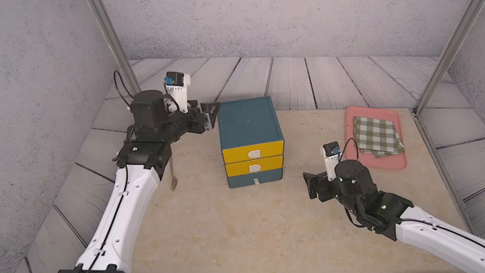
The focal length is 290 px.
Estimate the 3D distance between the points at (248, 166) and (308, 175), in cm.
24.0
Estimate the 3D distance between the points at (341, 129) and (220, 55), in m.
0.56
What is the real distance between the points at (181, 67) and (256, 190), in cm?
55.0
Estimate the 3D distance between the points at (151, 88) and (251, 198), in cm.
61.8
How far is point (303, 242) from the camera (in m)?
0.88
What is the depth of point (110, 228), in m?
0.44
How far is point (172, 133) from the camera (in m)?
0.62
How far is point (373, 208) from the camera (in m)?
0.59
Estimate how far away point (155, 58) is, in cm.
107.9
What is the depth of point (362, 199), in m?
0.59
